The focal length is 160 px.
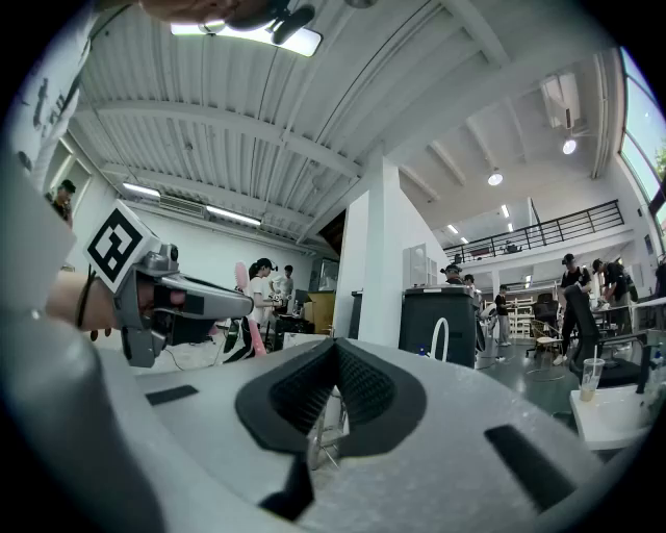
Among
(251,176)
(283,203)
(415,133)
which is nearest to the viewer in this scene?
(415,133)

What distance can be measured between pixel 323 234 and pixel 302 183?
145.6 centimetres

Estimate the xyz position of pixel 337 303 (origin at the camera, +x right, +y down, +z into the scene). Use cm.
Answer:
(4.5, 55.1, 200.2)

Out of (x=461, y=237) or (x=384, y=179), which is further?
(x=461, y=237)

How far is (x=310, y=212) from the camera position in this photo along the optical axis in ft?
10.68

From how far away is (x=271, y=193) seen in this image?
2704 mm

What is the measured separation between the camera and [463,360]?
29.68 inches

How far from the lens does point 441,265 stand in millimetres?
3427

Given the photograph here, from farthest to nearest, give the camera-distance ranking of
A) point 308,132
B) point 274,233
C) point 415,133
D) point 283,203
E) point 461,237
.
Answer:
point 461,237, point 274,233, point 283,203, point 308,132, point 415,133

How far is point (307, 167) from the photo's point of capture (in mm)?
2067

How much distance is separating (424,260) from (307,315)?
2.02 m

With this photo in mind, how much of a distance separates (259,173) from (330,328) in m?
2.63

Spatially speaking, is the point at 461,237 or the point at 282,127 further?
the point at 461,237

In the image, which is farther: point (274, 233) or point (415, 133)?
point (274, 233)

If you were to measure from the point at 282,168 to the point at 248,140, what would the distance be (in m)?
0.64

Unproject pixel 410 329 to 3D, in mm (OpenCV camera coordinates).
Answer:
(598, 536, 1101)

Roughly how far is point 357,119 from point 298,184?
1.46 metres

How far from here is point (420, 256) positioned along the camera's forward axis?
241.0cm

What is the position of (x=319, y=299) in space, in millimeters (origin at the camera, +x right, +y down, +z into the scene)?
(-198, 528, 2130)

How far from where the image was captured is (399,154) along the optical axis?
1.38m

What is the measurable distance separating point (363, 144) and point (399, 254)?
1.41 meters

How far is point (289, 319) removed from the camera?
6.452 ft

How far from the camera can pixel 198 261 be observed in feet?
10.73
